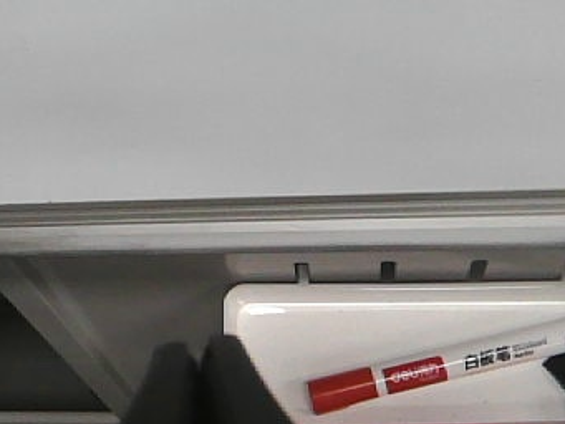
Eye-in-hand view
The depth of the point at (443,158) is 0.25 m.
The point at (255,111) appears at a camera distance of 0.25 m.
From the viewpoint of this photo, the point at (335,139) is 0.25 m away.
